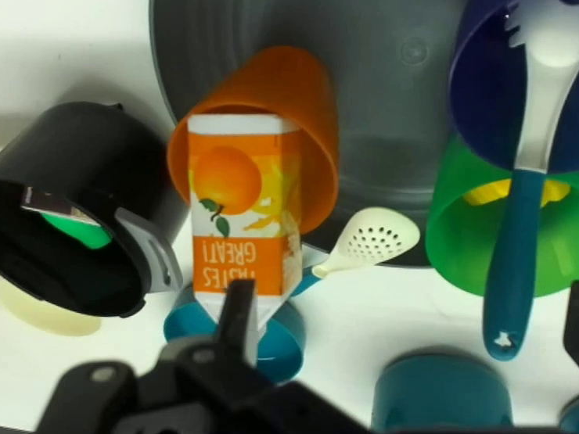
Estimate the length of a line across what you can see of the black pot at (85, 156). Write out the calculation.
Actual size ≈ 11.0 cm
Opposite edges: (19, 136), (150, 291)
Size in pixels = √((150 - 19)² + (291 - 136)²) = 203 px
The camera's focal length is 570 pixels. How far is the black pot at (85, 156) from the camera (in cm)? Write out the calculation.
Distance from the camera = focal length · actual size / size in pixels = 570 · 11.0 / 203 = 30.9 cm
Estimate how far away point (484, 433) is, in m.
0.096
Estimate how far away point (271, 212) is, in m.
0.236
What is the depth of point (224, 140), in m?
0.229
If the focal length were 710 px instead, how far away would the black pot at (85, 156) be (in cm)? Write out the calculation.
Distance from the camera = focal length · actual size / size in pixels = 710 · 11.0 / 203 = 38.5 cm
